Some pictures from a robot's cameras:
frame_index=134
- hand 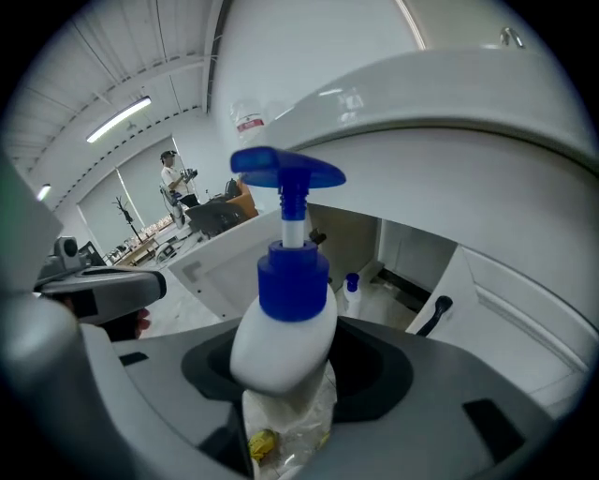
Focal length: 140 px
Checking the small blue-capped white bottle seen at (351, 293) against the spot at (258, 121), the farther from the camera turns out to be the spot at (258, 121).
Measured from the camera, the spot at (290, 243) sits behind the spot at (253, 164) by 0.021 m.
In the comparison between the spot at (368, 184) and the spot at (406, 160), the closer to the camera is the spot at (406, 160).
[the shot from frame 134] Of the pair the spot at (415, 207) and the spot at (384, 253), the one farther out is the spot at (384, 253).
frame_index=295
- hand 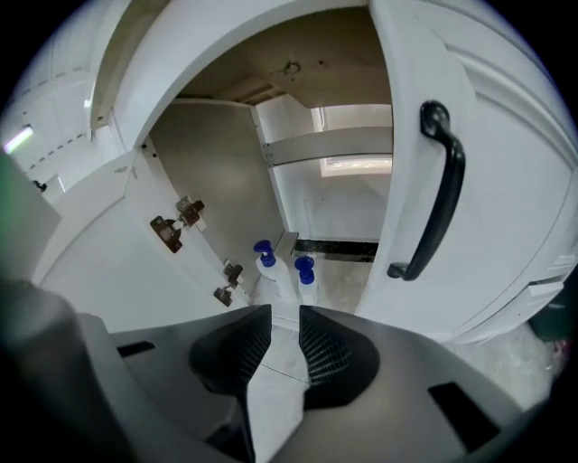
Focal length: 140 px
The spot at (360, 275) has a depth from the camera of 0.360 m.
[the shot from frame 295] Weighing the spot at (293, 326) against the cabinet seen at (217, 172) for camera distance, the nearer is the cabinet seen at (217, 172).
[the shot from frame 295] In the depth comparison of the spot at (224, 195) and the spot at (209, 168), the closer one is the spot at (209, 168).
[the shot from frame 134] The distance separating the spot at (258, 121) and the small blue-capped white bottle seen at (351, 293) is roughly 1.168 m.
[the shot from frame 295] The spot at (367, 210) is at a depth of 0.507 m.
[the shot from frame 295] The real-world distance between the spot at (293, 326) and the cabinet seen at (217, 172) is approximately 0.411 m.
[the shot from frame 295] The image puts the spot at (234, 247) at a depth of 0.333 m.
